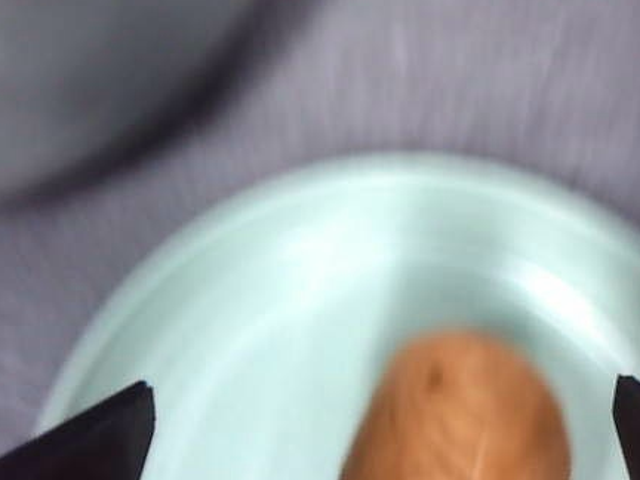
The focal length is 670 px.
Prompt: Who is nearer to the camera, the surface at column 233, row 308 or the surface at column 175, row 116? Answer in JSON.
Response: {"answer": "surface at column 233, row 308"}

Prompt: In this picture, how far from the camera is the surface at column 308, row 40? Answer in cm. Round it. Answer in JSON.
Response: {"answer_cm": 25}

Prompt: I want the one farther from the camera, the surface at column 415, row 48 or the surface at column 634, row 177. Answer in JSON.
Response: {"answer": "surface at column 415, row 48"}

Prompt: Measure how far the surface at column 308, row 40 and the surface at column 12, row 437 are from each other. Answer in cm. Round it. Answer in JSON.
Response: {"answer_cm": 17}

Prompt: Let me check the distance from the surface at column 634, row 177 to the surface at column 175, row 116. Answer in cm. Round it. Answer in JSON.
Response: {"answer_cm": 16}

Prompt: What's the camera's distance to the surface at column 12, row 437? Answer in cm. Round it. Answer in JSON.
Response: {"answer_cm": 23}

